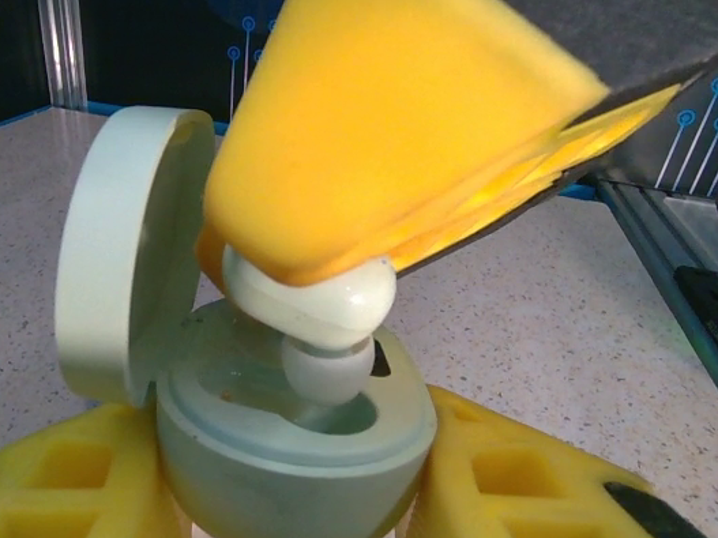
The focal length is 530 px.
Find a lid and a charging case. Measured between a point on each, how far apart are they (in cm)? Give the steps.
Lid: pixel (128, 270), depth ~ 5.3 cm
Charging case: pixel (274, 473), depth ~ 5.7 cm
Offset across the image ~ 2.6 cm
Depth offset = 5.7 - 5.3 = 0.4 cm
Distance = sqrt(offset across the image**2 + depth offset**2) = sqrt(2.6**2 + 0.4**2) = 2.6 cm
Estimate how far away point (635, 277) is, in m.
0.435
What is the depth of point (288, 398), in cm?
6.6
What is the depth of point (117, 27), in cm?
73.0
